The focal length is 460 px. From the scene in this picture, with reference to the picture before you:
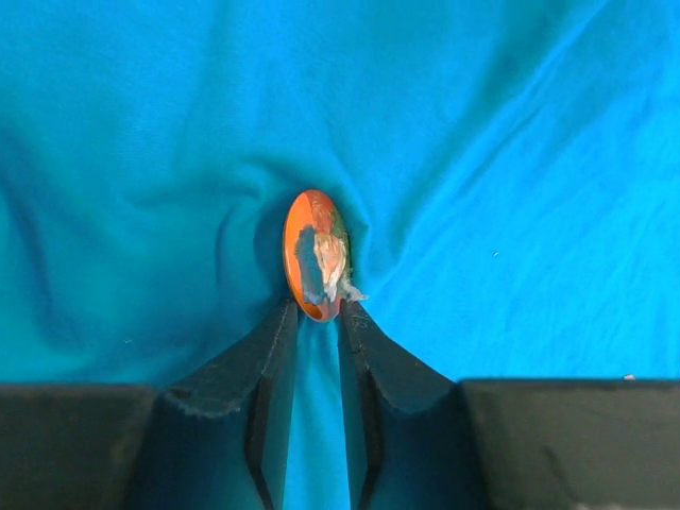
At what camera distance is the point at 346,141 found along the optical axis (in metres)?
0.162

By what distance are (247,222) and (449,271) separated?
0.303 ft

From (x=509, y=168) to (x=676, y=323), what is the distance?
18.3cm

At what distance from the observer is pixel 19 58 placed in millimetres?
115

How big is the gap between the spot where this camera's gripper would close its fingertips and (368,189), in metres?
0.050

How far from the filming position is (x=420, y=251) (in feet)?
0.619

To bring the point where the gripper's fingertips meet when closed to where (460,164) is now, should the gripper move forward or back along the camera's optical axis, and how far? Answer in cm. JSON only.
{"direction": "forward", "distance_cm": 3.8}

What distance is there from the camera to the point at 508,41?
0.184 metres

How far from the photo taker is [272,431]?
88 mm

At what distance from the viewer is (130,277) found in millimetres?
140

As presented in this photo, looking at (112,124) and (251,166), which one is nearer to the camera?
(112,124)

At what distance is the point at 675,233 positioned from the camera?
0.268 m

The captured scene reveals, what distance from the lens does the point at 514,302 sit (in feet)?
0.726

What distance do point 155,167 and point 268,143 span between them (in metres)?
0.036

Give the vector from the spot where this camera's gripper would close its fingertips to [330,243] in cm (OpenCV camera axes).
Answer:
(0.5, -2.2, 0.2)

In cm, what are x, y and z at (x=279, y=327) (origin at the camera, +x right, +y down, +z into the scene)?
(-1.5, 1.8, 11.5)

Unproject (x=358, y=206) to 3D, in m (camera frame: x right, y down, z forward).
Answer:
(0.007, -0.018, 0.168)

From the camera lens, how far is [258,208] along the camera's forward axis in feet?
0.500

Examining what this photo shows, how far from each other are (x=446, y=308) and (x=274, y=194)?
0.309 ft

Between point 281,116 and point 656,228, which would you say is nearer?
point 281,116

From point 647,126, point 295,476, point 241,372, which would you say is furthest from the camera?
point 647,126

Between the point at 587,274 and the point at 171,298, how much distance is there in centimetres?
20.5

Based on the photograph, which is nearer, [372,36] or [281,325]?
[281,325]

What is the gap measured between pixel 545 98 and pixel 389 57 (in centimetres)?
8.1

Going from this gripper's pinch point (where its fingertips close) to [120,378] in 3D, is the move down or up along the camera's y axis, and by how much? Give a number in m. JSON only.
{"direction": "down", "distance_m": 0.022}

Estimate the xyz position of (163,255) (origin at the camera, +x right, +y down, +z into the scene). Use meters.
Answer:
(-0.055, 0.000, 0.142)

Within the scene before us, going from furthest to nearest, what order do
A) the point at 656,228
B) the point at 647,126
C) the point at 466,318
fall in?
the point at 656,228 > the point at 647,126 > the point at 466,318
